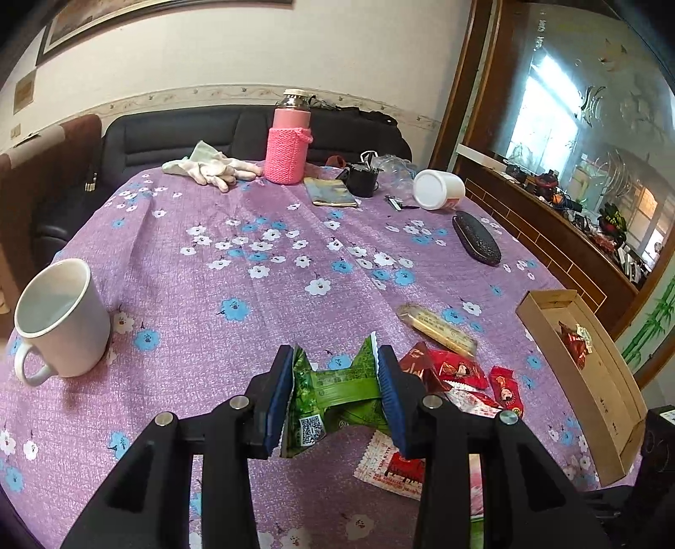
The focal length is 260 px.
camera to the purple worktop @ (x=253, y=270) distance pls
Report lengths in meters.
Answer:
approx. 0.263 m
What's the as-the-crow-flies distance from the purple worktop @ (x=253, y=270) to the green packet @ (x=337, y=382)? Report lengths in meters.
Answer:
approx. 0.188 m
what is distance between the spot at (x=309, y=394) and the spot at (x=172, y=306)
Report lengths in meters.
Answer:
approx. 0.175 m
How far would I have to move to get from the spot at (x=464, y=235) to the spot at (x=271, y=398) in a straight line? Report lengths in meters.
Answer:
approx. 0.439 m
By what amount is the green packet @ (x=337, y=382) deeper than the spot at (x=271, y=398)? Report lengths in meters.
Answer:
approx. 0.025 m
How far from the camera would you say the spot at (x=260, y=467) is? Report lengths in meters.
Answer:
approx. 0.128 m
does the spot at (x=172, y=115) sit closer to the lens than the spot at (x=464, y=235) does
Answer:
no
